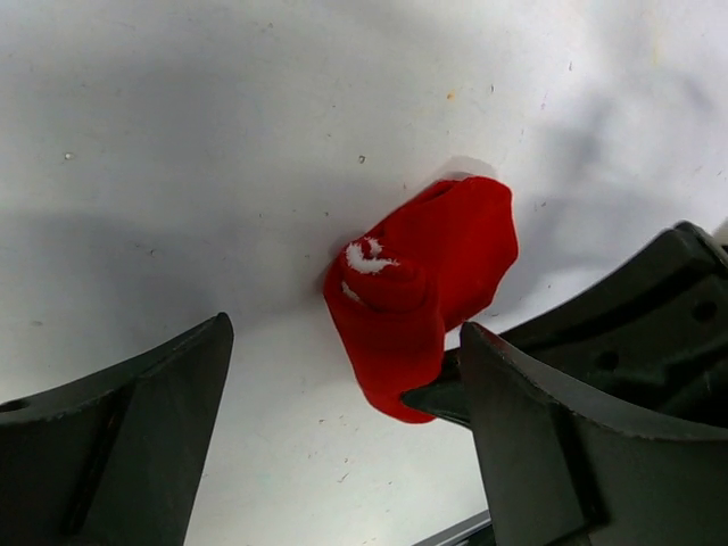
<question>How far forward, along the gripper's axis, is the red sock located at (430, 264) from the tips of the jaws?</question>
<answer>Something like 38 mm.</answer>
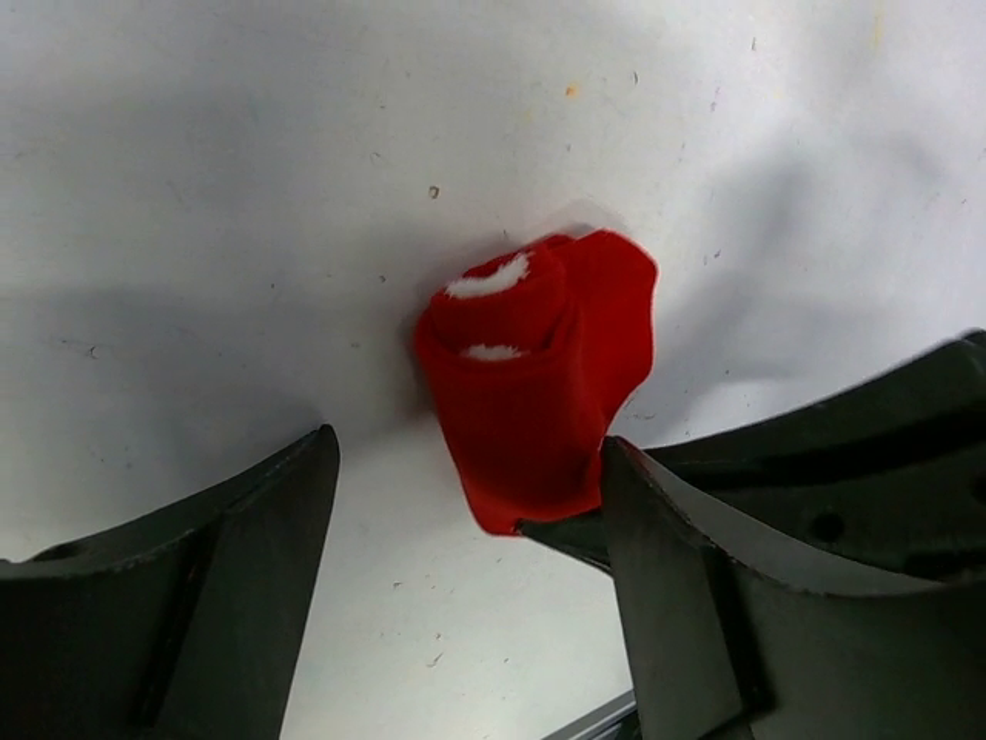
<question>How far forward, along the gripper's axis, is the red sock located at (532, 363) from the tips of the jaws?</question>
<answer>Something like 12 mm.</answer>
